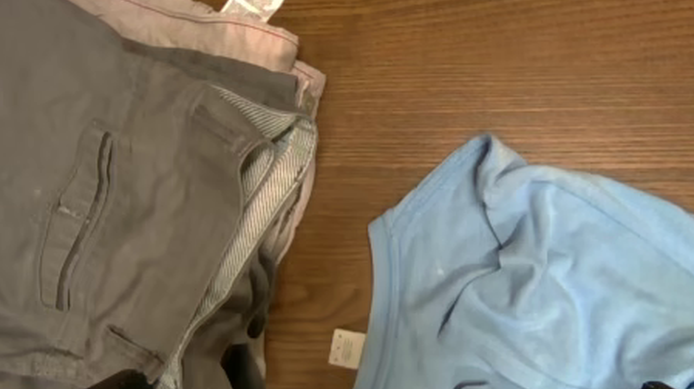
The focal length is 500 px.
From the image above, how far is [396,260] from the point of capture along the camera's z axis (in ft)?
1.193

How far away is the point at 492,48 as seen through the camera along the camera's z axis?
37.6cm

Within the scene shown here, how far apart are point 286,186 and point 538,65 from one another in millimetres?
207

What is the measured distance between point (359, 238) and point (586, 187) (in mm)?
167

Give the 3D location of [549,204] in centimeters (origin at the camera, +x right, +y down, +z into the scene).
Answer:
(14.3, 0.7, 34.3)

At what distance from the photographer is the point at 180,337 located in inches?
11.87

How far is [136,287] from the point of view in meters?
0.317

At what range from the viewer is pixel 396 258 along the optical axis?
36.4cm

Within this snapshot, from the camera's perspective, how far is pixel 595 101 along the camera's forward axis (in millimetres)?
357

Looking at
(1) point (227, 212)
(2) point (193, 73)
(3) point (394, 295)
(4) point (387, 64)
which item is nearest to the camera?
(1) point (227, 212)

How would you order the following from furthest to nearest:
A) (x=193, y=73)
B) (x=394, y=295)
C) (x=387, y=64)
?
1. (x=387, y=64)
2. (x=394, y=295)
3. (x=193, y=73)

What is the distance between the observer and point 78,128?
1.079 ft

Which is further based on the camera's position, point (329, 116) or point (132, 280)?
point (329, 116)

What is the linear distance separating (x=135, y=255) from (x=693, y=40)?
0.415m

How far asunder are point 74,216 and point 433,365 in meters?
0.259

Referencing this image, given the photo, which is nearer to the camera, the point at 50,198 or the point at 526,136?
the point at 50,198

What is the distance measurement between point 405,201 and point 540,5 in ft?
0.593

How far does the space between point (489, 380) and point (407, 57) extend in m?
0.246

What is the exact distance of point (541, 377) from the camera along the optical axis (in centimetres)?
33.6

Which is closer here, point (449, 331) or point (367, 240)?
point (449, 331)

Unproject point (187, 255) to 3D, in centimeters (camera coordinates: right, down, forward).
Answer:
(-9.5, 3.7, 30.9)

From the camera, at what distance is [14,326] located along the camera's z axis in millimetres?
338

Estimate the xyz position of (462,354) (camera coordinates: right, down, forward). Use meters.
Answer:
(0.082, 0.114, 0.345)
